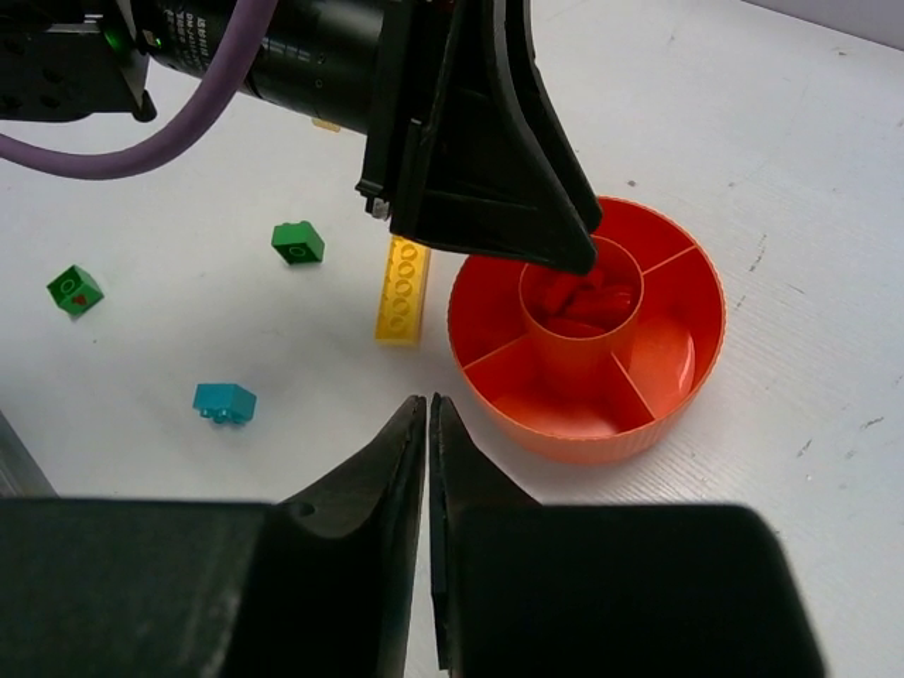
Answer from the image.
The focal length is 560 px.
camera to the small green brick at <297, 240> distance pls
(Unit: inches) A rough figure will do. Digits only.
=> 18
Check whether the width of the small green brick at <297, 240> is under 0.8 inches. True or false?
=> False.
